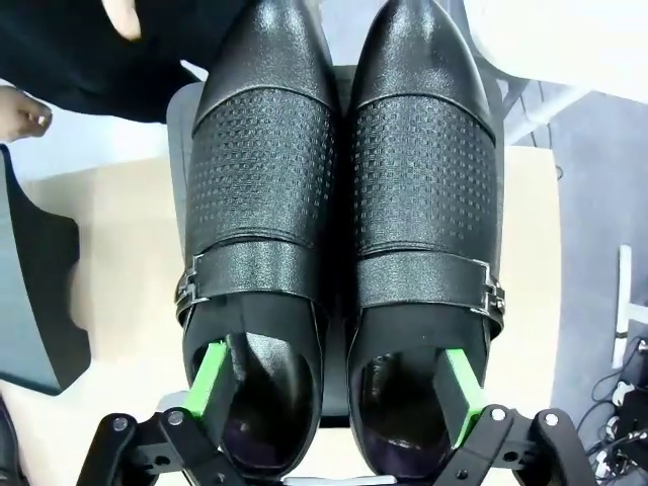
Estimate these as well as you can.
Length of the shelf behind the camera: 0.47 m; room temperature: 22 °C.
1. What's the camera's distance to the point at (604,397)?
It's about 106.7cm away.
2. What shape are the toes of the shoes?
The toes taper to a rounded point.
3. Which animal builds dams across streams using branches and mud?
The beaver
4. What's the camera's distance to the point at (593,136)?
The camera is 105.6cm from the point at (593,136).
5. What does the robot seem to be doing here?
It seems to be gripping a pair of black shoes by their openings to pick them up or place them.
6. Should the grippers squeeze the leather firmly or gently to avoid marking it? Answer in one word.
Gently
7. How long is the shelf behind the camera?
The shelf behind the camera is 0.47 m long.
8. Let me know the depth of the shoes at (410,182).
Its depth is about 15.0cm.
